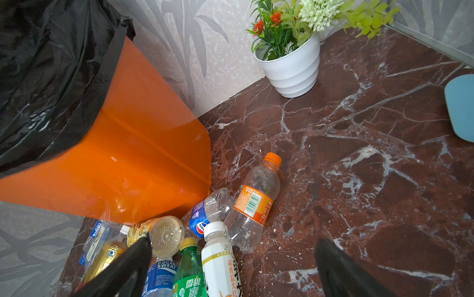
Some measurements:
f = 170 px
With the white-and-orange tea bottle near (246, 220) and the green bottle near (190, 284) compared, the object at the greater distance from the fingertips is the green bottle.
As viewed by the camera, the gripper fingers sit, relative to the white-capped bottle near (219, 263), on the right.
